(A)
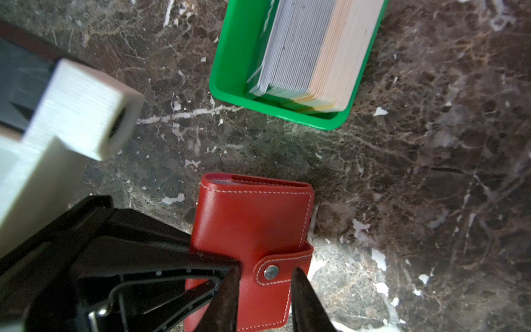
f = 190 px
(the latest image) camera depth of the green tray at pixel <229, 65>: 14 centimetres
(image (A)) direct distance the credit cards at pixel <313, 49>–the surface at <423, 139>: 9 centimetres
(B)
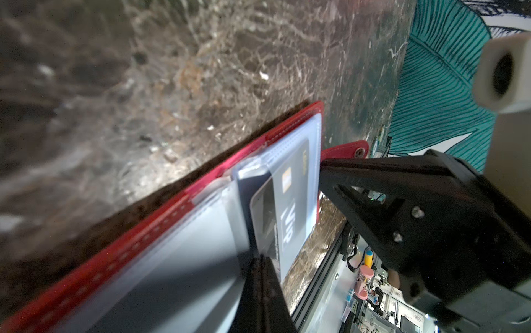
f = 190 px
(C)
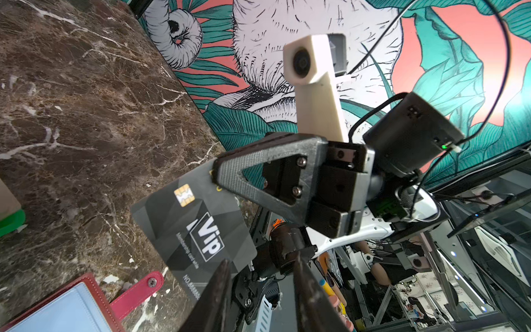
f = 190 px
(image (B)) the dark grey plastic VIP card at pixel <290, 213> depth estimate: 11 centimetres
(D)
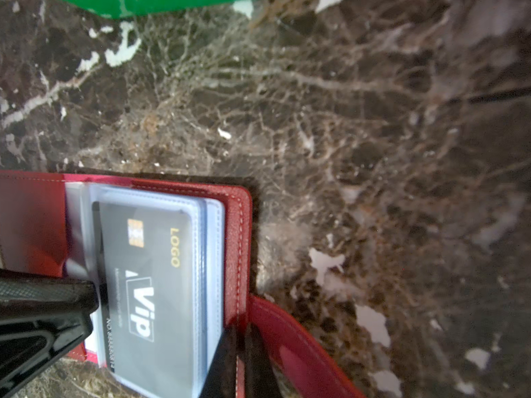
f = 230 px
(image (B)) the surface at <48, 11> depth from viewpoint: 4 centimetres
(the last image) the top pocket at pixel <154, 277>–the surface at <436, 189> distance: 10 centimetres
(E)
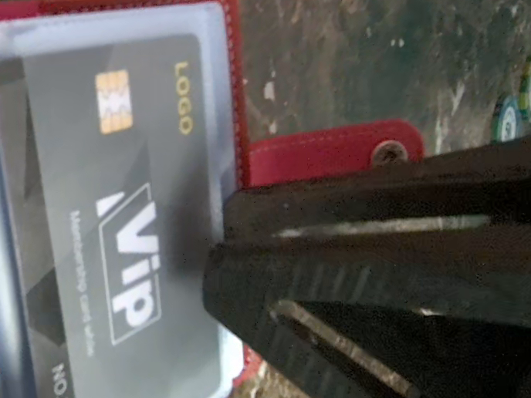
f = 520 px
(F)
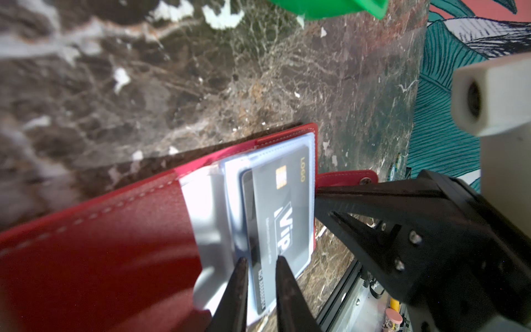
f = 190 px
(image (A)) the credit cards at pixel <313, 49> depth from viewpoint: 10 centimetres
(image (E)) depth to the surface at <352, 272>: 11 centimetres
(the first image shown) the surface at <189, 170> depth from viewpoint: 19 centimetres
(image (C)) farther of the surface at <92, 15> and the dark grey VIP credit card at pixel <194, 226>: the surface at <92, 15>
